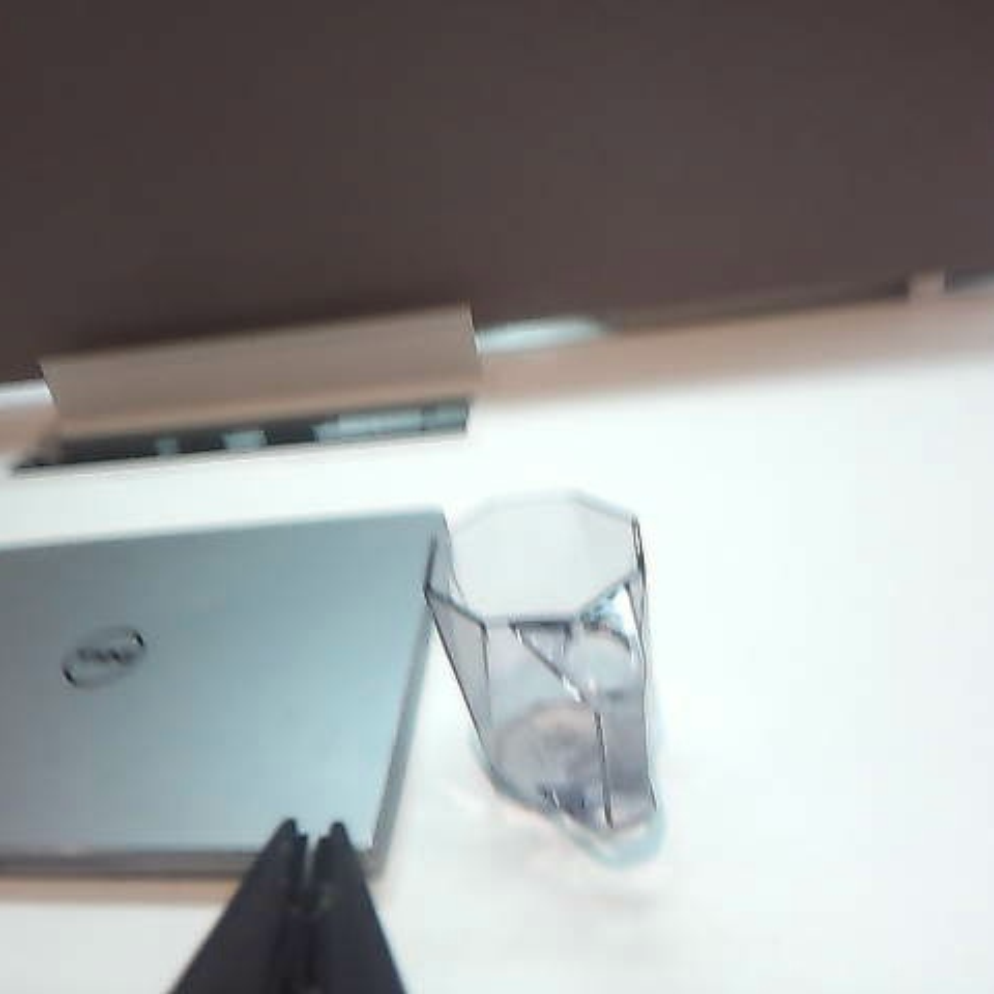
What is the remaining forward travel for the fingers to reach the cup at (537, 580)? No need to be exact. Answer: 24cm from the fingertips.
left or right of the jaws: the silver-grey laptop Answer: I'd say left.
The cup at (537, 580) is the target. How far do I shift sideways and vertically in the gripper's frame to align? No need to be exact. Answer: It's 6cm right and 15cm down in the gripper's frame.
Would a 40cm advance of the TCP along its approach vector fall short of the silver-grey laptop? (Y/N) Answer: N
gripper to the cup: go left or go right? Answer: Should be right.
